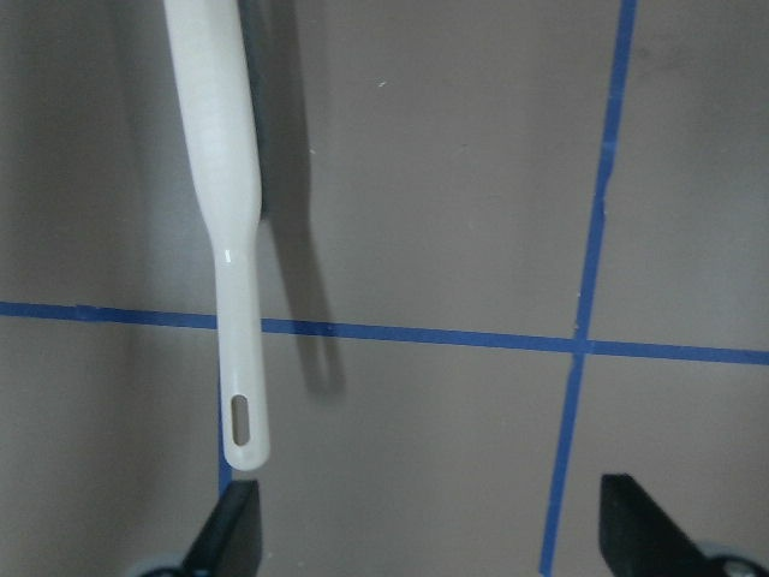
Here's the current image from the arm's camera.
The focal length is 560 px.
Side offset from my fingertips to the brush handle located at (204, 27)? [cm]

10.8 cm to the left

What's the remaining forward stroke to the brush handle located at (204, 27)? [cm]

14.8 cm

From the hand camera, give the brush handle located at (204, 27)'s vertical offset from the gripper centerline. [cm]

18.3 cm up

